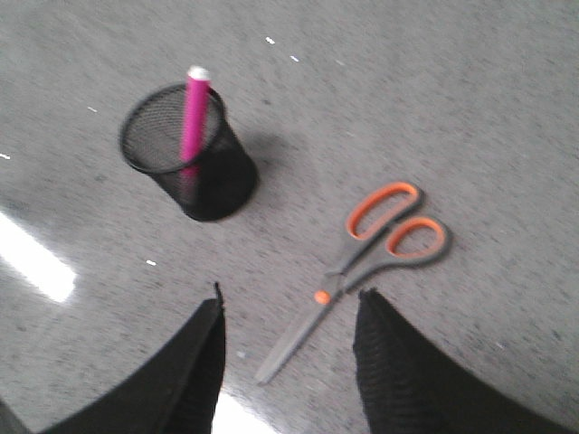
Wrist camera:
What is the distance between the camera and the surface at x=437, y=397?
A. 6.9 centimeters
B. 3.5 centimeters
-> A
Work out which of the surface at x=512, y=54 and the surface at x=337, y=259 is closer to the camera.
A. the surface at x=337, y=259
B. the surface at x=512, y=54
-> A
Work out how far the surface at x=412, y=318 is from the camera's viewpoint.
A. 13.3 centimeters
B. 20.9 centimeters
C. 32.8 centimeters
D. 8.4 centimeters
-> C
Give me the range from the camera to the scissors seen at x=362, y=267.
A. 57.9 centimeters
B. 20.6 centimeters
C. 96.9 centimeters
D. 34.5 centimeters
-> D
What is the depth value of the surface at x=145, y=127?
A. 37.4 centimeters
B. 75.7 centimeters
-> A
Relative to the camera, is the surface at x=93, y=84 nearer than the surface at x=156, y=270?
A. No
B. Yes
-> A
Between the surface at x=156, y=270 and the scissors seen at x=362, y=267, how far is it?
A. 32.6 centimeters
B. 18.8 centimeters
-> B
